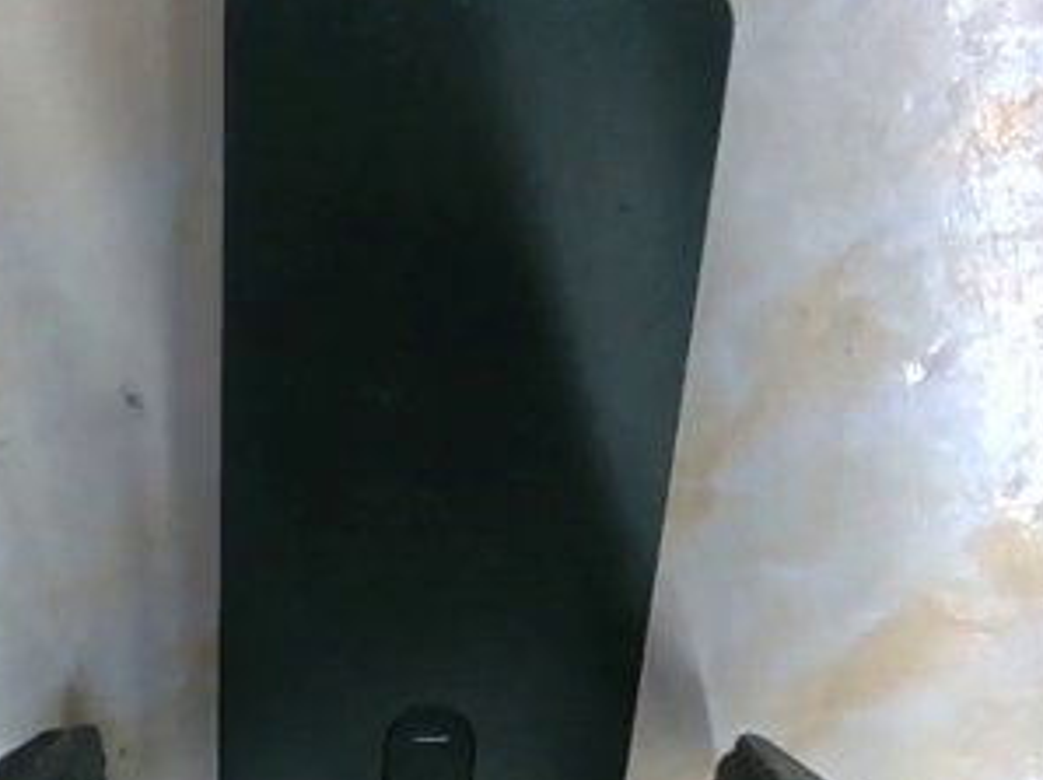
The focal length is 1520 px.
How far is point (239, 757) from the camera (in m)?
0.138
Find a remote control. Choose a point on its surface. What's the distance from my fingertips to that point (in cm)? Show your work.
Where the fingertips would meet: pixel (392, 778), depth ≈ 14.9 cm
Remote control: pixel (474, 92), depth ≈ 11.3 cm
Ahead = object depth - fingertip depth = 11.3 - 14.9 = -3.6 cm
Right of the fingertips ≈ 0.6 cm
Down from the fingertips ≈ -5.6 cm
Straight-line distance = √(ahead² + right² + down²) = √((-3.6)² + 0.6² + (-5.6)²) = 6.7 cm
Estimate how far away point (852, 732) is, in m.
0.154
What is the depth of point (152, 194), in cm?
12.8
